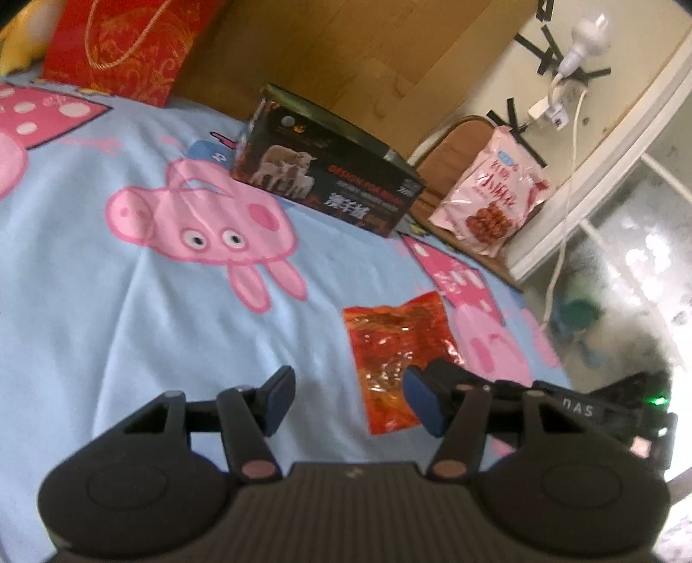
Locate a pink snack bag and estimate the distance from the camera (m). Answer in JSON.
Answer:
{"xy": [489, 199], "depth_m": 0.521}

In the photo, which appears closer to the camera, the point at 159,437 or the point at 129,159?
the point at 159,437

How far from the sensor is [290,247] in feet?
0.824

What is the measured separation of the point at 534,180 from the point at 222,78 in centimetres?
58.2

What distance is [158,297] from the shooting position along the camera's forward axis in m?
0.150

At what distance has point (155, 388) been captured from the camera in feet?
0.397

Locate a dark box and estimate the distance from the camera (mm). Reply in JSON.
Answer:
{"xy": [328, 190], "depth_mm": 307}

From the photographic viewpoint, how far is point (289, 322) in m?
0.199

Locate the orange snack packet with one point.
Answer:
(395, 347)

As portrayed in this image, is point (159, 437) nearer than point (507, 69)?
Yes

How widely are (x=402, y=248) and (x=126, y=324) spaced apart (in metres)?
0.318

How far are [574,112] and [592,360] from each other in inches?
21.48

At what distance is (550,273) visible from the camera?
714 millimetres

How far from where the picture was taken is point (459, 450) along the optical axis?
0.214 feet

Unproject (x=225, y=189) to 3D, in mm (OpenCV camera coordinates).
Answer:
(-110, -92, 249)

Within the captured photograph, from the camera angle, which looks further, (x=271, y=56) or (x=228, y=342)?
(x=271, y=56)

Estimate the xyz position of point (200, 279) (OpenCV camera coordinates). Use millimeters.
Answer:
(-91, -10, 176)

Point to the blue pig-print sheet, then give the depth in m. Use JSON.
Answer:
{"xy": [129, 311], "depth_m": 0.133}

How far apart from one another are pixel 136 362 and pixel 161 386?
1.7cm

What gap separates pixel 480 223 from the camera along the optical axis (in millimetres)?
551

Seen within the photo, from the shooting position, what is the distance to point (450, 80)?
0.421 meters
